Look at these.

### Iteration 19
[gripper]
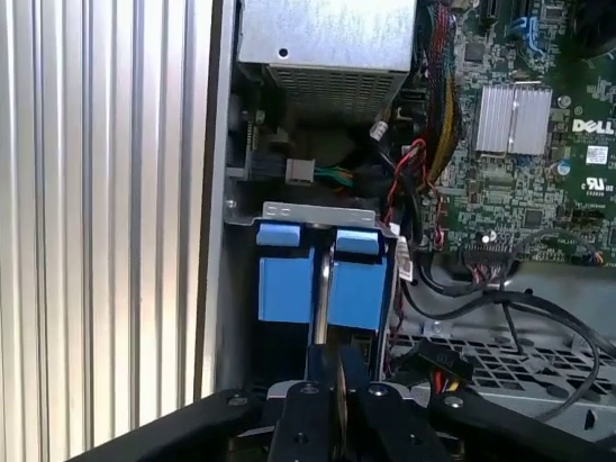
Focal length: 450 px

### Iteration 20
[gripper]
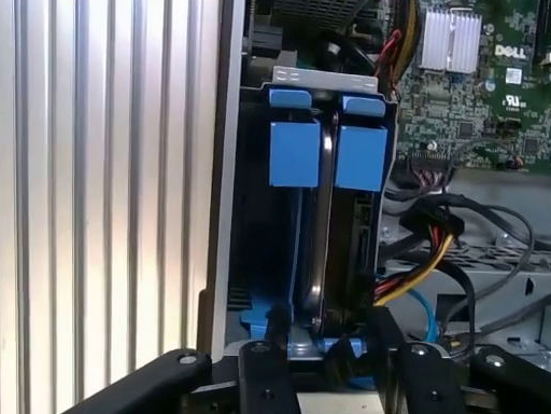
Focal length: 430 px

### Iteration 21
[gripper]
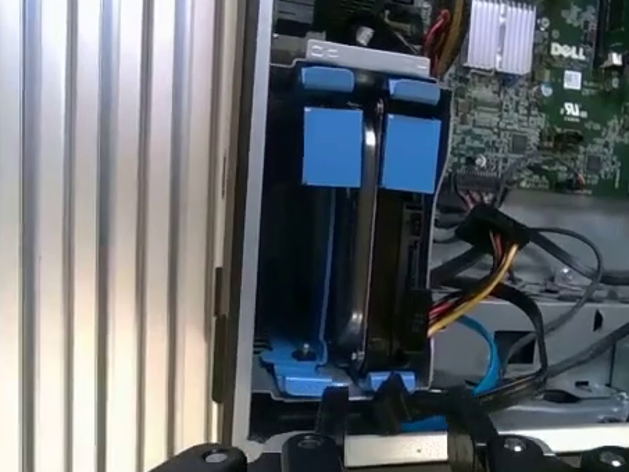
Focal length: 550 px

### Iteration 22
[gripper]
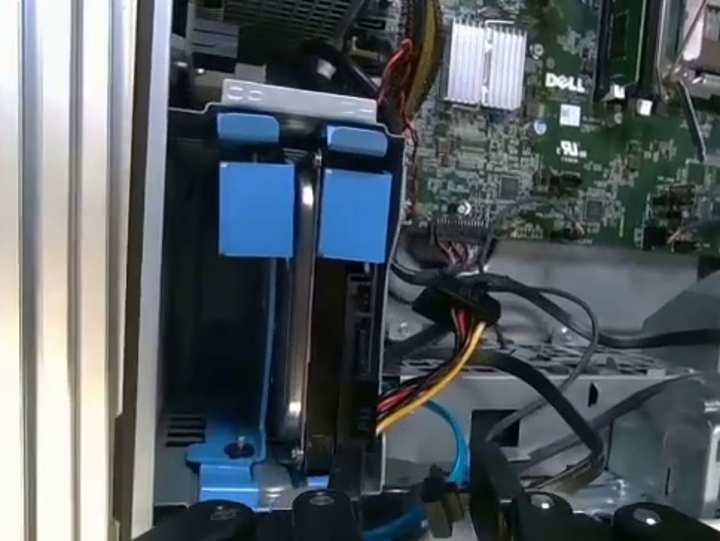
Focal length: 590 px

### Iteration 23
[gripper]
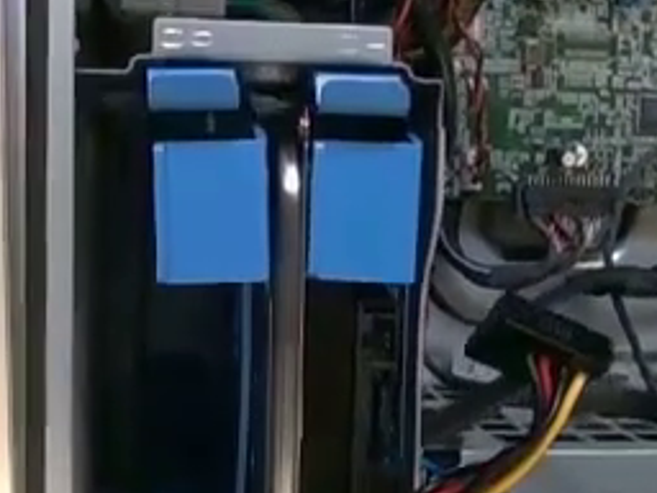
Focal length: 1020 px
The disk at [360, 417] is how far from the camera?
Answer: That's 7.8 in.
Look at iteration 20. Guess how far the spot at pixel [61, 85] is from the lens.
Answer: Close to 12.6 in.
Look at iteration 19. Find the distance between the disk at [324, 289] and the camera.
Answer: Somewhere near 7.2 in.
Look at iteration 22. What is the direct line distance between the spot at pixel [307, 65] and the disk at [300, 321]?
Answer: It comes to 6.8 in.
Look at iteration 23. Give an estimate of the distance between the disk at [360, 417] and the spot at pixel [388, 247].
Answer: Close to 1.3 in.
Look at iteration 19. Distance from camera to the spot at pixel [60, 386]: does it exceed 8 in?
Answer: Yep.
